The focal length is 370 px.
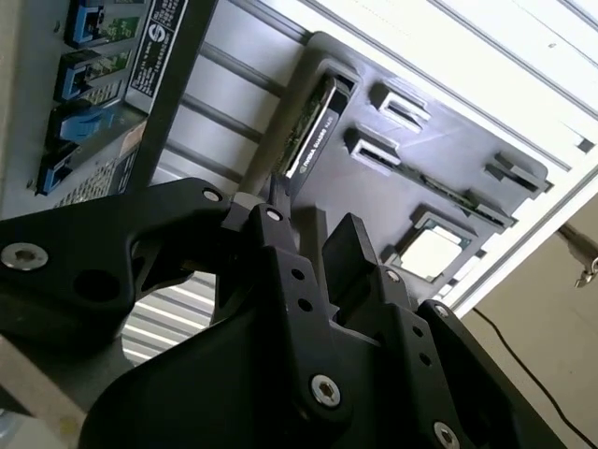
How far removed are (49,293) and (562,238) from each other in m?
0.603

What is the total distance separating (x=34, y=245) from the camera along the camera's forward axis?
67 mm

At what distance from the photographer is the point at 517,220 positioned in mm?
323

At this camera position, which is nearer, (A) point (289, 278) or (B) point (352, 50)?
(A) point (289, 278)

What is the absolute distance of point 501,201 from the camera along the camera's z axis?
307mm

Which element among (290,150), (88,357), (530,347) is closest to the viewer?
(88,357)

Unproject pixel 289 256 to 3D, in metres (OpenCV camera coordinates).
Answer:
(-0.002, 0.008, 0.092)

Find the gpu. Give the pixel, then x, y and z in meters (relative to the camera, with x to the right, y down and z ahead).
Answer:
[308,131], at (0.006, -0.051, 0.206)

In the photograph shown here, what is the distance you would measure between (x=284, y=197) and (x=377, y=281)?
44 millimetres

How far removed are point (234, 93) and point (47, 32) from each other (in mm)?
170

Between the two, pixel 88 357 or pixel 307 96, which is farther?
pixel 307 96

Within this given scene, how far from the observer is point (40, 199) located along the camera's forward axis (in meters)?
0.151

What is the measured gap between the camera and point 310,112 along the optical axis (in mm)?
206

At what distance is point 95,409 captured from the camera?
5.4cm

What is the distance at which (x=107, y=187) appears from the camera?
24.4 centimetres

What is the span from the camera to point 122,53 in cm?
21.4

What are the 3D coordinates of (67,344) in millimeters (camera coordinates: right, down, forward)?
(-40, 21, 64)

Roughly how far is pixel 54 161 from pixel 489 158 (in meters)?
0.284
